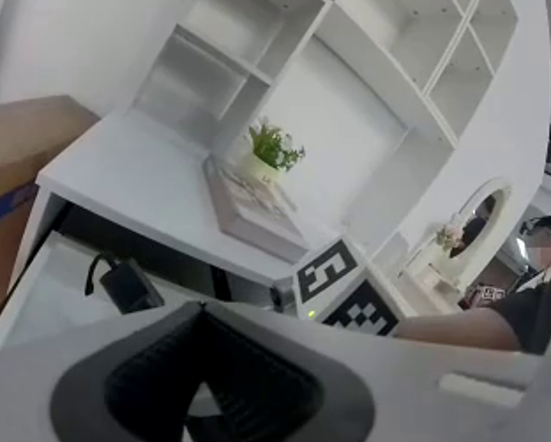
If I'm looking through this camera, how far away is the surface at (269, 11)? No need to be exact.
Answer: 69 centimeters
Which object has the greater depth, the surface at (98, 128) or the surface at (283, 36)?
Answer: The surface at (283, 36)
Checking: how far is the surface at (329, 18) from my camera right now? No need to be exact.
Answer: 62 centimeters
